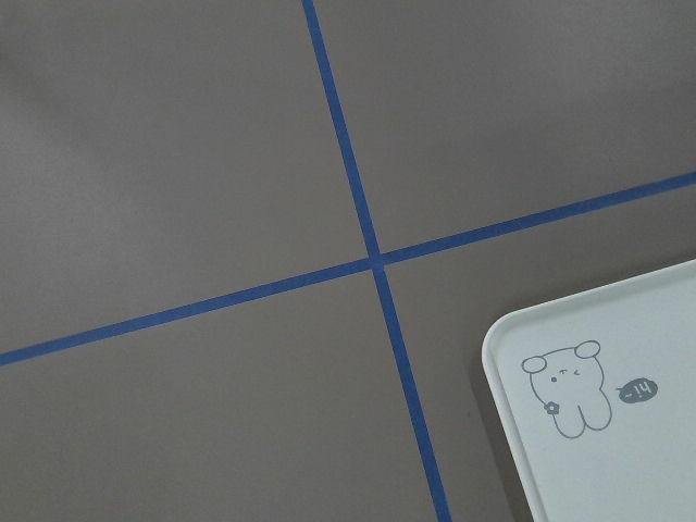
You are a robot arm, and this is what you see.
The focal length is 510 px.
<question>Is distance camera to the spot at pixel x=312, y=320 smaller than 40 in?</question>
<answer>yes</answer>
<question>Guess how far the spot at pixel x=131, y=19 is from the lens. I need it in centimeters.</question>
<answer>48.8 cm</answer>
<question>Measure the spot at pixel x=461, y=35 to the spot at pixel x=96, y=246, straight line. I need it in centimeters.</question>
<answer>37.1 cm</answer>
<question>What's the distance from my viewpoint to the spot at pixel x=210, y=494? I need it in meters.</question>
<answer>0.386 m</answer>
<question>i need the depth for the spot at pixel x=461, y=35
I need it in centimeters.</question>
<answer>44.9 cm</answer>
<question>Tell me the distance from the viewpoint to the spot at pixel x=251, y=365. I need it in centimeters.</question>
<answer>40.4 cm</answer>
